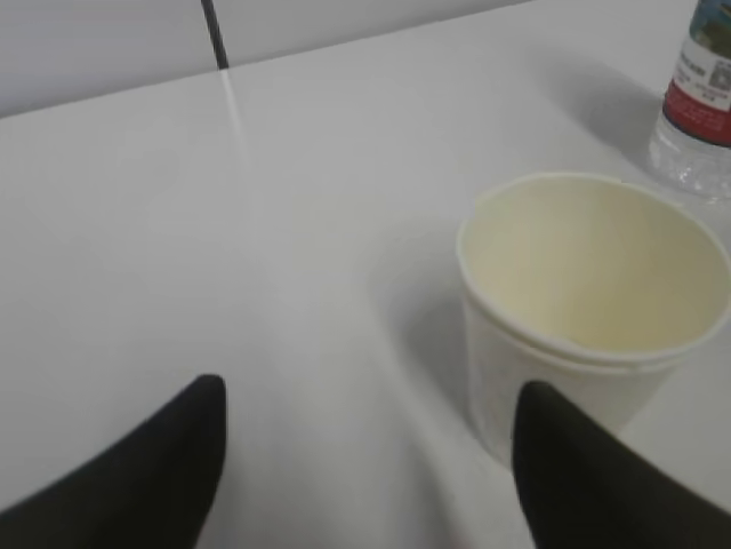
Distance from the fingertips to the bottle: 246 mm.
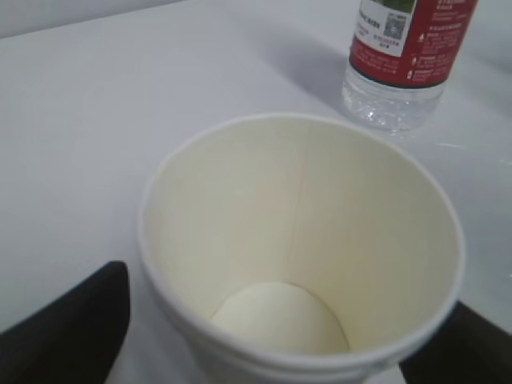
Distance from the fingertips to the cup: 43 mm.
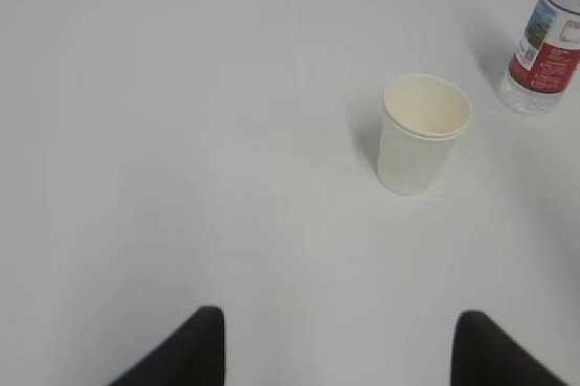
Distance from the fingertips to the cup: 351 mm.
